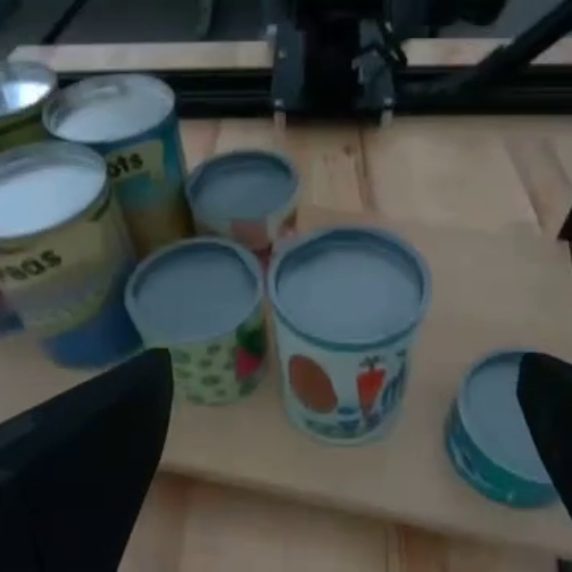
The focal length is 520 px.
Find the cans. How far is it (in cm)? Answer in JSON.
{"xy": [343, 383], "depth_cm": 21.0}
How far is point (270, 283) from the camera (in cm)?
20.8
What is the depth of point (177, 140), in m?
0.279
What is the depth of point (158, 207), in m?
0.285
